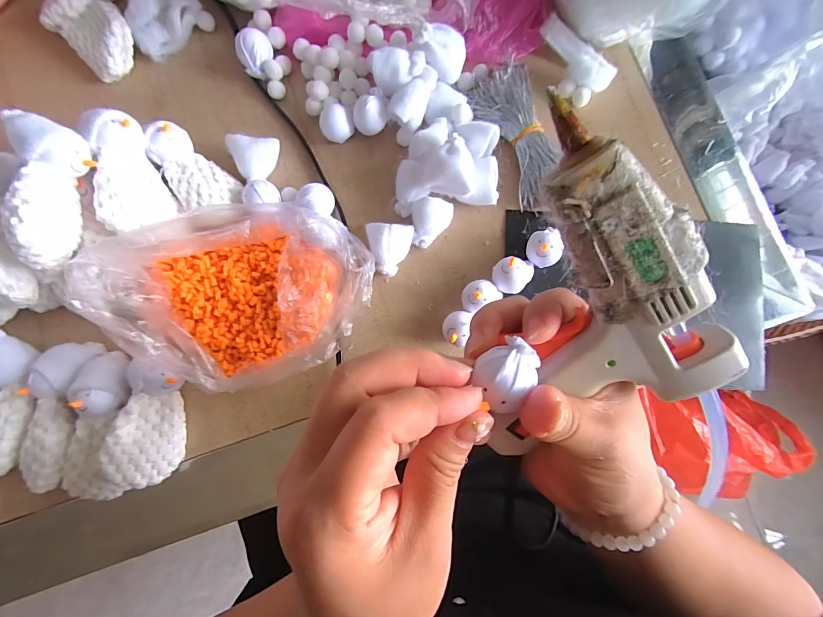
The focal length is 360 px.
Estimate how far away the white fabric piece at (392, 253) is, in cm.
25.8
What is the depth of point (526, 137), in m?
0.26
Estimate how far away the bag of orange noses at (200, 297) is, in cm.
23.6
